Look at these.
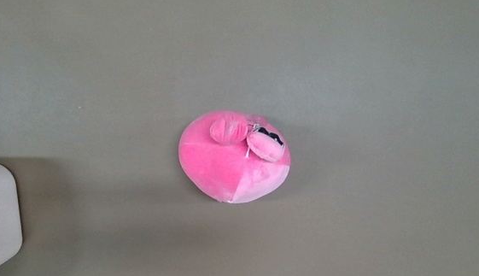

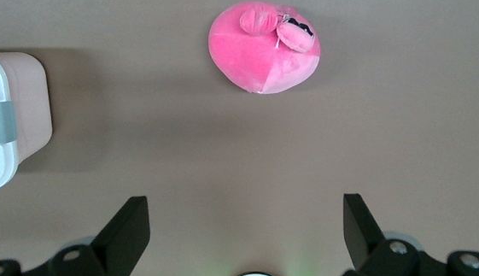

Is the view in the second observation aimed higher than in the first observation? No
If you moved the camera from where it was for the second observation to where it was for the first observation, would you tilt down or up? Up
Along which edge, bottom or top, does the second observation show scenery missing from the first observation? Bottom
